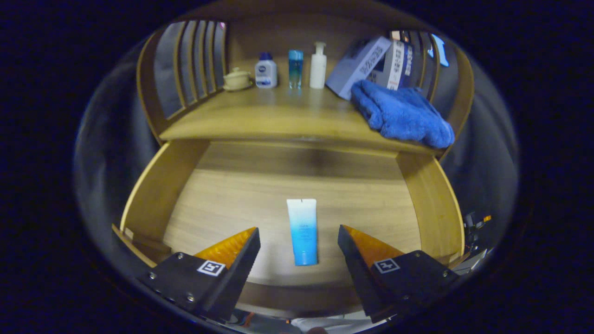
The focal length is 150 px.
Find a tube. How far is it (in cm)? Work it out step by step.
Position in the image: (302, 230)
Endpoints: (290, 232), (317, 231)
Size in the image = √((317 - 290)² + (232 - 231)²) = 27 px
Actual size ≈ 4.0 cm
Distance from the camera = focal length × actual size / size in the image = 150 × 4.0 / 27 = 22.2 cm
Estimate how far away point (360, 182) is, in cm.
30.1
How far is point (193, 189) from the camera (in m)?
0.270
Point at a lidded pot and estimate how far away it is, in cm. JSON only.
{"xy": [237, 79], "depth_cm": 31.6}
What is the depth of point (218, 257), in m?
0.080
